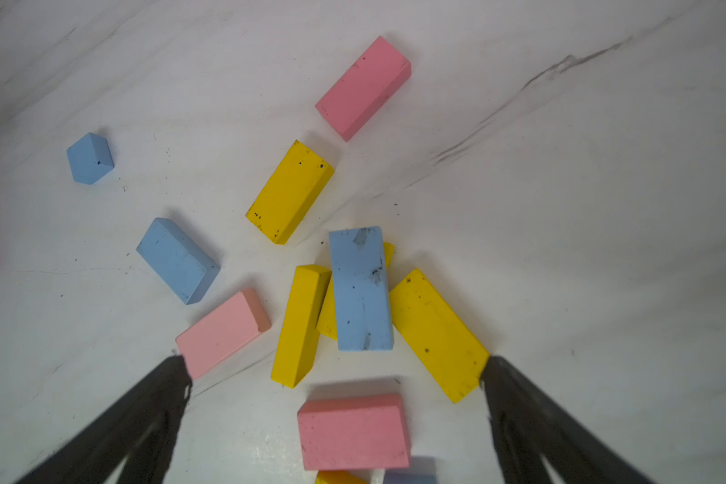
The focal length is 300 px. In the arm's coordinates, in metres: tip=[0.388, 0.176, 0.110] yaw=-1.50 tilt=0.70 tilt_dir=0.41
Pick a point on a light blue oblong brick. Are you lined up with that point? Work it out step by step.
Light blue oblong brick: pixel (360, 286)
Going straight down, the gripper lands at: (368, 334)
Offset right in the picture ≈ -0.003 m
Offset up in the picture ≈ 0.022 m
Picture right, in the arm's axes = (cos(yaw), sin(yaw)) = (cos(-1.50), sin(-1.50)) = (0.071, -0.997)
Picture up, in the arm's axes = (-sin(yaw), cos(yaw)) = (0.997, 0.071)
Move = offset right · picture right + offset up · picture up = -0.003 · (0.071, -0.997) + 0.022 · (0.997, 0.071) = (0.022, 0.005) m
Target = tip + move = (0.388, 0.176) + (0.022, 0.005) = (0.410, 0.181) m
Distance to move = √(0.022² + 0.005²) = 0.023 m
Lined up (within 0.02 m)? 0.023 ≥ 0.02, so no
